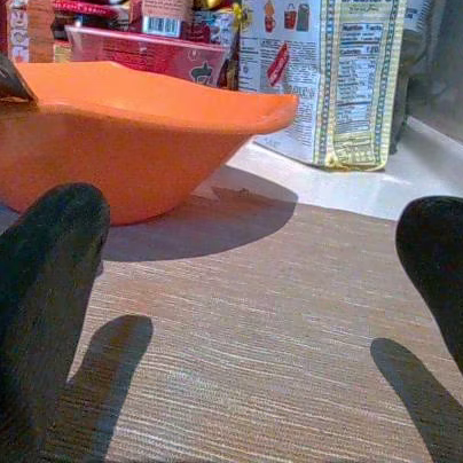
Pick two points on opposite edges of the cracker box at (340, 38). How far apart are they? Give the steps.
Actual size ≈ 14.0 cm
Edges: (242, 27), (401, 46)
Size in the image = √((401 - 242)² + (46 - 27)²) = 160 px
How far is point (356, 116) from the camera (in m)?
0.363
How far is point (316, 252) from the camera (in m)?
0.202
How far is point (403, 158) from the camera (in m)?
0.432
